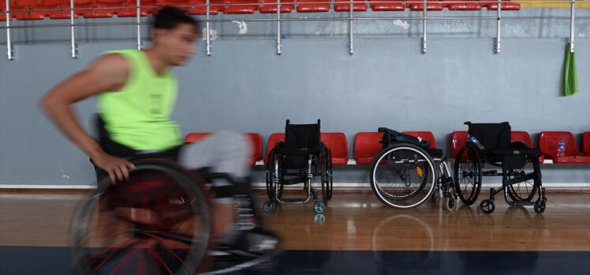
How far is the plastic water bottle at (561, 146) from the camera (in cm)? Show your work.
Opposite edges: (562, 139), (560, 157)
Actual span ≈ 16.1 cm
Span in pixels = √((562 − 560)² + (157 − 139)²) = 18 px
Focal length ≈ 500 px
Distance = focal length × actual span ÷ span in pixels = 500 × 16.1 ÷ 18 = 447.2 cm
